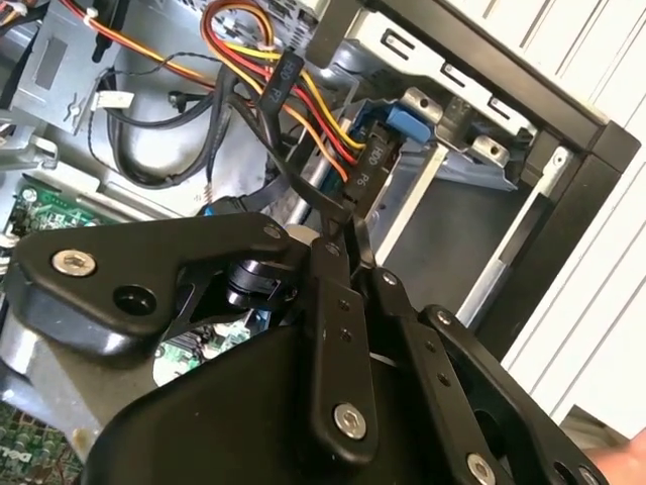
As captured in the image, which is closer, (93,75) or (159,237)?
(159,237)

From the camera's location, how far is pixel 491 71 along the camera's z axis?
13.8 centimetres

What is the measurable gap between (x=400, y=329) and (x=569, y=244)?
0.104 meters

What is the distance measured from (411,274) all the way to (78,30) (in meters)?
0.235

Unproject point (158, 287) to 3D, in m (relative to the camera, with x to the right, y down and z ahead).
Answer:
(-0.030, 0.008, 0.073)

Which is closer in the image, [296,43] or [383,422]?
[383,422]

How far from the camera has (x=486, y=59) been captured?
0.137m

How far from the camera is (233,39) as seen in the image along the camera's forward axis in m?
0.269

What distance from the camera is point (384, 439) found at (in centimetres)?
7.0

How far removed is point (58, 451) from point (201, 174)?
0.806 ft

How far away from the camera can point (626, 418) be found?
1.841 feet

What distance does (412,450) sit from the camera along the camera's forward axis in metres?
0.071

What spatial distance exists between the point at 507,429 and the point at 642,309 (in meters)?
0.421

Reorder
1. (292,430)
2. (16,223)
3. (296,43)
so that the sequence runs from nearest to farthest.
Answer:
(292,430)
(296,43)
(16,223)

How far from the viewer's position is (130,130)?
0.277 metres

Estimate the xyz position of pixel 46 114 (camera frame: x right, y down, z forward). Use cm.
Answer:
(-15.2, -7.0, 21.8)

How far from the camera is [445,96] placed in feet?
0.492

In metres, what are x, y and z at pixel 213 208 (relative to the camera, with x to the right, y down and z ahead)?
(-0.065, -0.020, 0.238)

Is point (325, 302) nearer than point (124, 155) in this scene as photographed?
Yes

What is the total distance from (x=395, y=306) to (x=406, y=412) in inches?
1.39

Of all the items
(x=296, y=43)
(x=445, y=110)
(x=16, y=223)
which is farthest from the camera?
(x=16, y=223)

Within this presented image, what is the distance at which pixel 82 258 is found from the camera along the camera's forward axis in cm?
7.0

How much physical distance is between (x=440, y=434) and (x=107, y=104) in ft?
0.859
